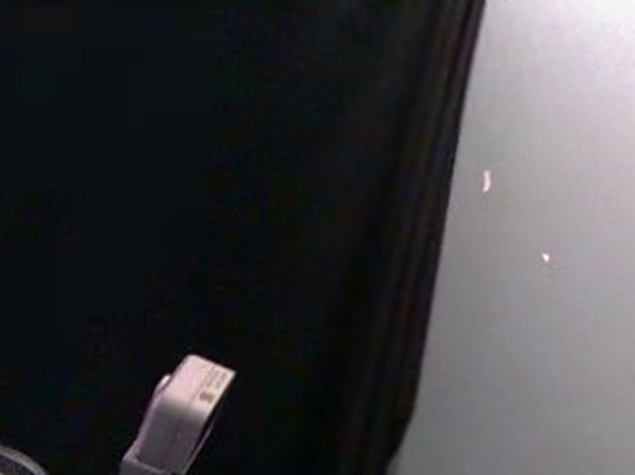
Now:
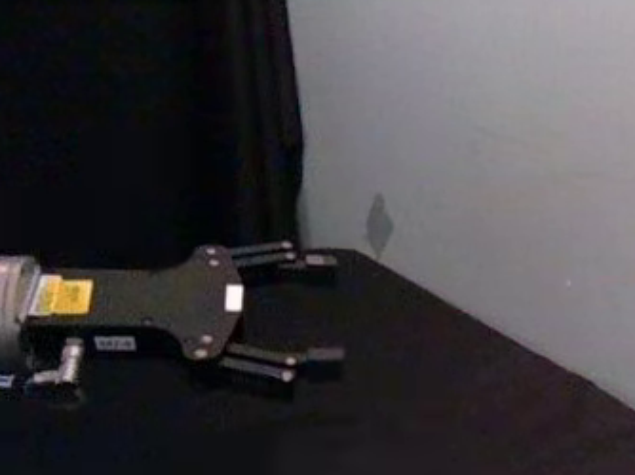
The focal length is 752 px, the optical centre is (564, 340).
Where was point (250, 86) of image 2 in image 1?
[380, 359]
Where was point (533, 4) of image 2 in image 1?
out of view
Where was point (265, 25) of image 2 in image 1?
[408, 312]
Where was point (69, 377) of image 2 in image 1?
out of view
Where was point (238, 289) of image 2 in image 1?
out of view
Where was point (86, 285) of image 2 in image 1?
out of view
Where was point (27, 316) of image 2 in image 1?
out of view
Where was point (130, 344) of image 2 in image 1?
out of view
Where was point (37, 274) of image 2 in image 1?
out of view
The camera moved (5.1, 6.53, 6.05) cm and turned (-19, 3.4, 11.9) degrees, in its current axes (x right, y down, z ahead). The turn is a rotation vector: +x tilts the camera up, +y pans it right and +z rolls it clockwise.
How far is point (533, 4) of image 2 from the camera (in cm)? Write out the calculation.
Same point in image 1: out of view, so can't triangulate
Depth by eye ~ 58.5 cm
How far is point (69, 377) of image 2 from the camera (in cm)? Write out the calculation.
Same point in image 1: out of view, so can't triangulate
Depth by eye ~ 34.9 cm
